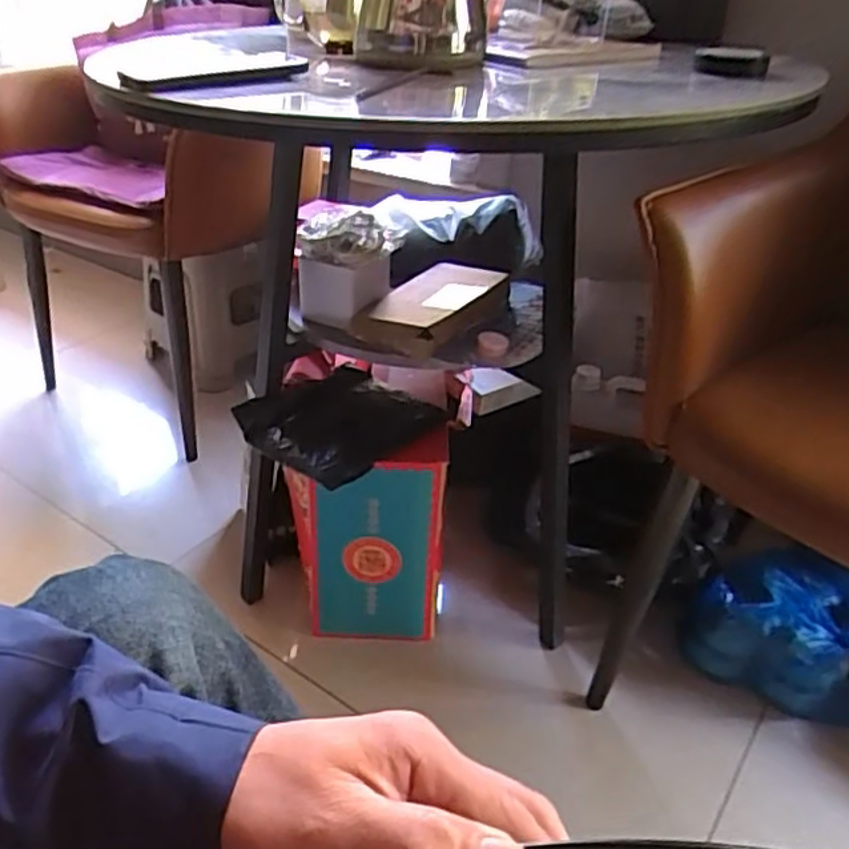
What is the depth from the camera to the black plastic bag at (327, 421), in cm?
95.9
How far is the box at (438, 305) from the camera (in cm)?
92.8
